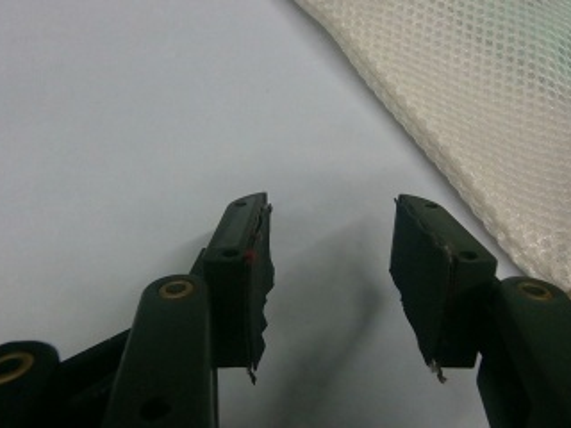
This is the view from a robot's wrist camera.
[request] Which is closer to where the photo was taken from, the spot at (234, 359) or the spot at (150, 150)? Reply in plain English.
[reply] That would be the spot at (234, 359).
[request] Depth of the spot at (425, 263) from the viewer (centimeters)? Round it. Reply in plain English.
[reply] 8 centimeters, roughly.
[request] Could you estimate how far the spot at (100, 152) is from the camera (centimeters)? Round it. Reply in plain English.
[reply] About 14 centimeters from the camera.
